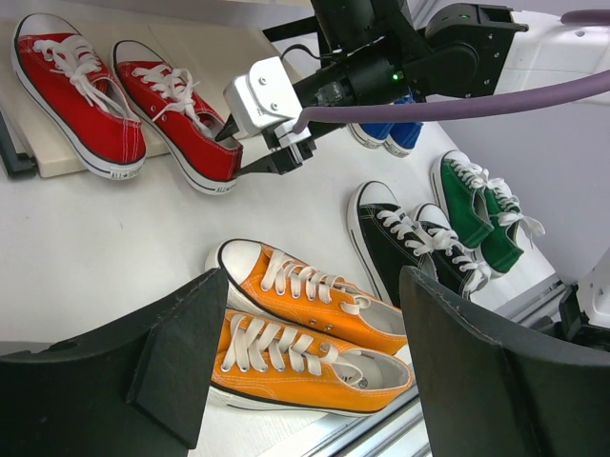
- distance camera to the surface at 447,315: 94 millimeters.
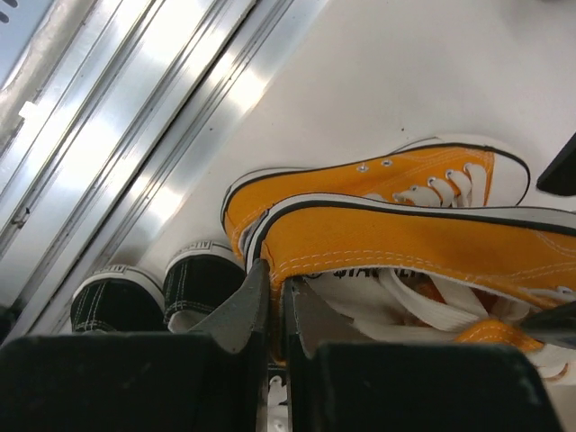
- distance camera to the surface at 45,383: 31 millimeters.
